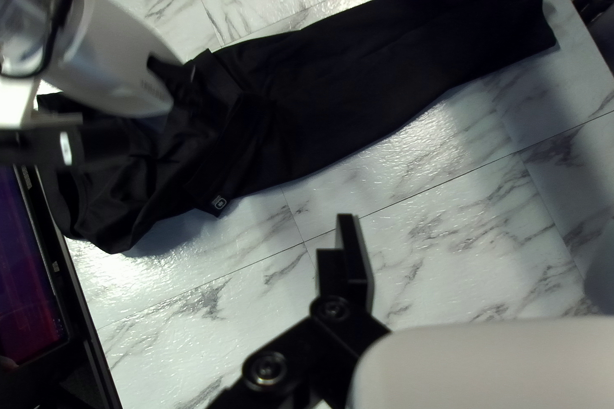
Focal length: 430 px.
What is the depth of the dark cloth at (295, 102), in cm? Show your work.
Actual size: about 20.0 cm
Endpoints: (271, 36), (320, 168)
Size in the image = sqrt((320 - 271)^2 + (168 - 36)^2) = 141 px
Depth = focal length * actual size / size in the image = 430 * 20.0 / 141 = 61.0 cm
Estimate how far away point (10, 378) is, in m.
0.852
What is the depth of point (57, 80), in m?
0.348
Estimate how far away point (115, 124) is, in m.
0.312
